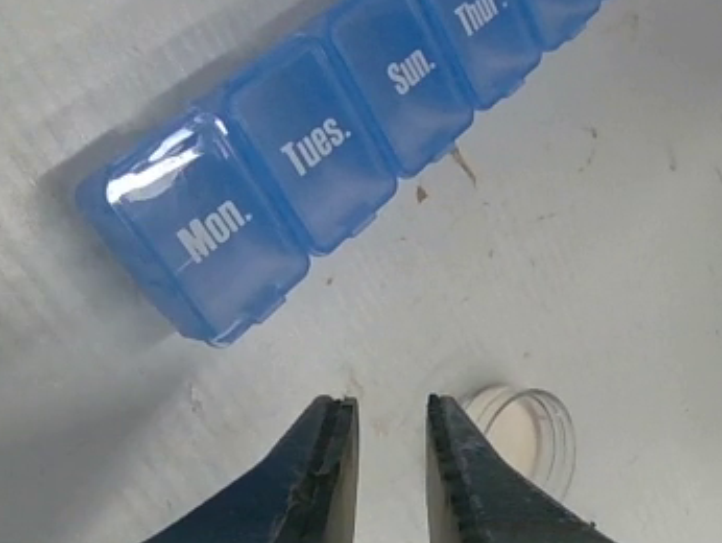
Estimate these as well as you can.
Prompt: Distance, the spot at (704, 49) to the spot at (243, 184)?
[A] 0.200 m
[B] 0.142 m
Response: A

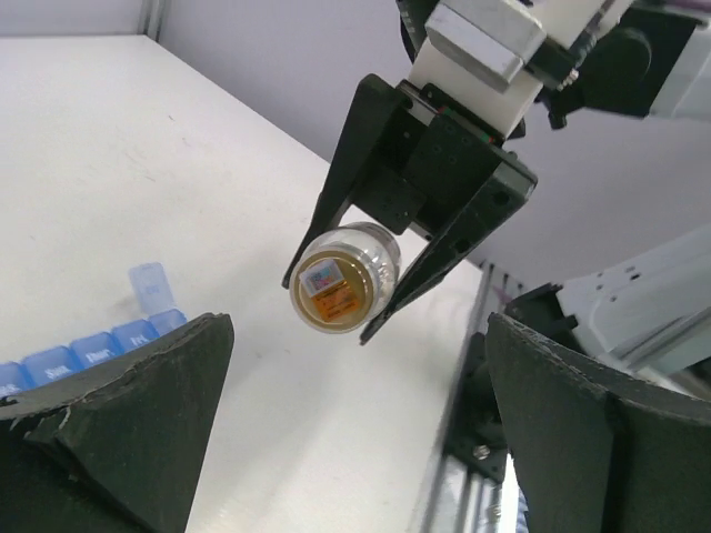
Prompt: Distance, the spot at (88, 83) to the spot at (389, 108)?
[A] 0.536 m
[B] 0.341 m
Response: A

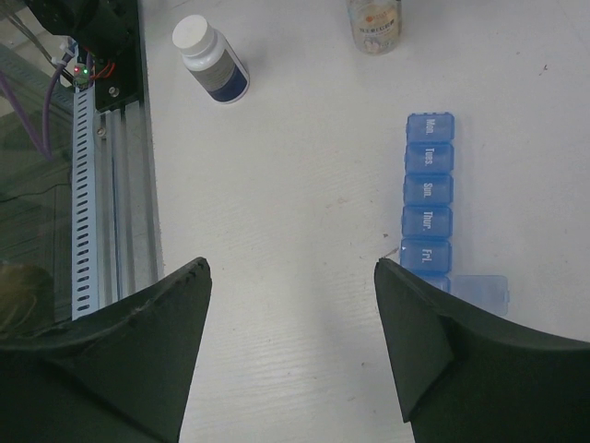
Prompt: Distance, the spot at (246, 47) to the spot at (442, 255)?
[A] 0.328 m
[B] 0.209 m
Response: A

